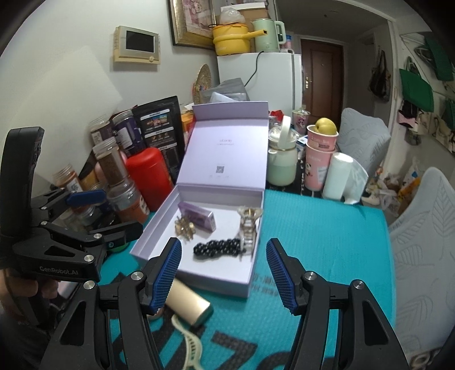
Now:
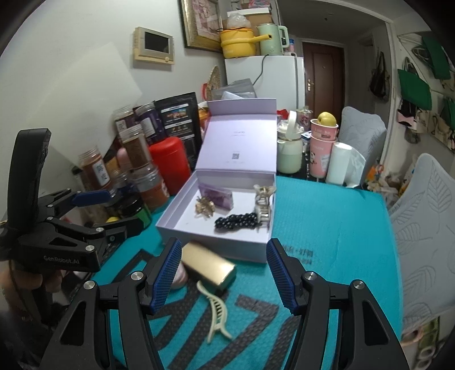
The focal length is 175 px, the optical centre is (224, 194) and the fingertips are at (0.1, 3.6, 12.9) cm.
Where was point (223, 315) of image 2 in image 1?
[197, 352]
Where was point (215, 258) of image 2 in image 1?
[191, 293]
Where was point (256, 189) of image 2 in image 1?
[240, 212]
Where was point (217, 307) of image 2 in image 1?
[192, 344]
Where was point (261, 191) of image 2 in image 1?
[246, 215]
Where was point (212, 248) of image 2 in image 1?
[187, 282]
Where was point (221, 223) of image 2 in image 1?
[200, 251]
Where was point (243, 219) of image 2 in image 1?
[224, 246]
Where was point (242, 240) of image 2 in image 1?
[222, 271]
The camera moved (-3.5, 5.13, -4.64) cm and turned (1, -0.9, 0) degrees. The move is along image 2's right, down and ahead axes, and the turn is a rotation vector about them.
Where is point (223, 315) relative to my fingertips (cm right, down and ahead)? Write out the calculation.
In image 1: (197, 352)
Lens distortion: too large to triangulate
Depth by eye ≈ 21.3 cm
Right of the camera ≈ -0.1 cm
Down from the camera ≈ 17.8 cm
From the fingertips = (right, down, depth) - fingertips = (-0.1, 17.8, 21.3) - (0.1, 3.6, 12.9) = (-0.2, 14.2, 8.4) cm
Would the fingertips close on that exact spot? no
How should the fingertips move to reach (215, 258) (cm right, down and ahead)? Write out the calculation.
In image 1: (191, 293)
Lens distortion: too large to triangulate
Depth by eye ≈ 27.8 cm
Right of the camera ≈ -1.4 cm
Down from the camera ≈ 10.7 cm
From the fingertips = (right, down, depth) - fingertips = (-1.4, 10.7, 27.8) - (0.1, 3.6, 12.9) = (-1.5, 7.1, 14.9) cm
Would the fingertips close on that exact spot? no
